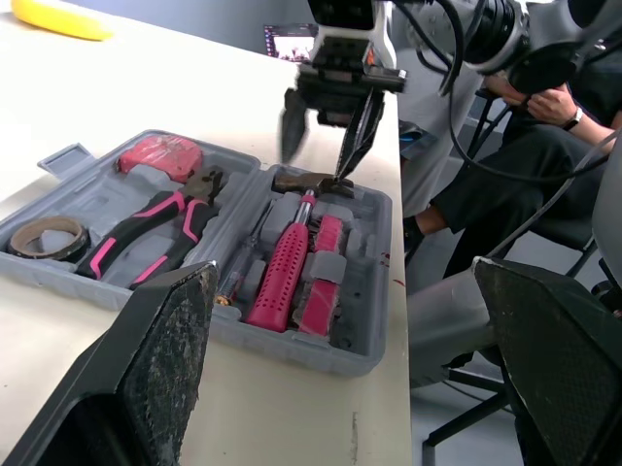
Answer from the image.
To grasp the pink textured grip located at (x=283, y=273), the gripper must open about 2.2 cm.
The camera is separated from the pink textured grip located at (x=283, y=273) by 24.7 cm.
